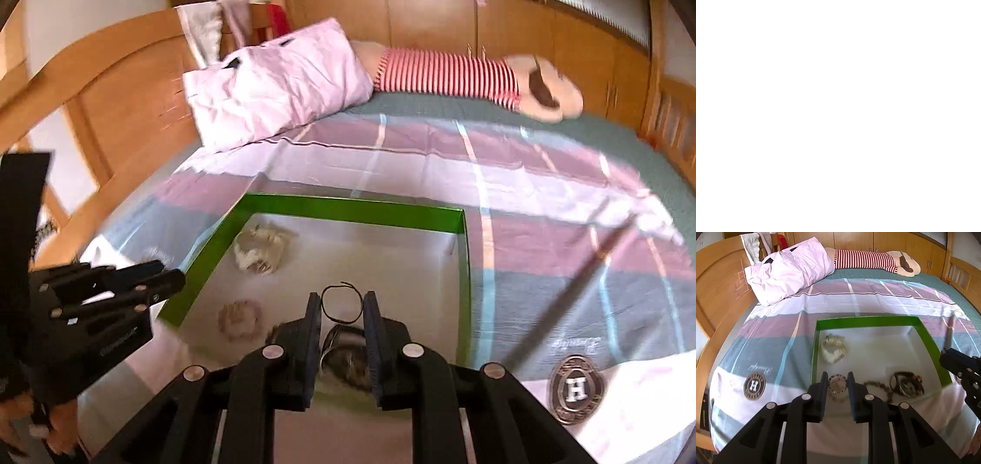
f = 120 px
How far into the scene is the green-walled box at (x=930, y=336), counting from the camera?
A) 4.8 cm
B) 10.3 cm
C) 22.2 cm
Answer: C)
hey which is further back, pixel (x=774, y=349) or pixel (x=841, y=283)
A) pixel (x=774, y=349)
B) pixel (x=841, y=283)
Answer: B)
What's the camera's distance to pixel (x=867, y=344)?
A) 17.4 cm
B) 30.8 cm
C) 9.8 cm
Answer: B)
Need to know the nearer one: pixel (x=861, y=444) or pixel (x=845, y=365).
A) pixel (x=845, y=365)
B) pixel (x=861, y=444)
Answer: B)
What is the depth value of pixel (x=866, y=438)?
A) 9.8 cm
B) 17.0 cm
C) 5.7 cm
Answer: B)
